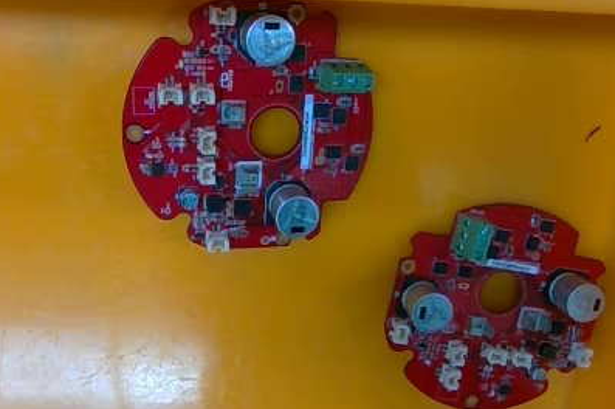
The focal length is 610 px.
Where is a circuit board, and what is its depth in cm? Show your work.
Position in the image: (445, 318)
Opposite edges: (389, 307), (603, 307)
Size in the image = 603 - 389 = 214 px
True size ~ 8.3 cm
Depth = focal length * true size / size in the image = 610 * 8.3 / 214 = 23.7 cm
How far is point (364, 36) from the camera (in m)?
0.220
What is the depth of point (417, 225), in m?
0.246
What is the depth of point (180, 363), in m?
0.264
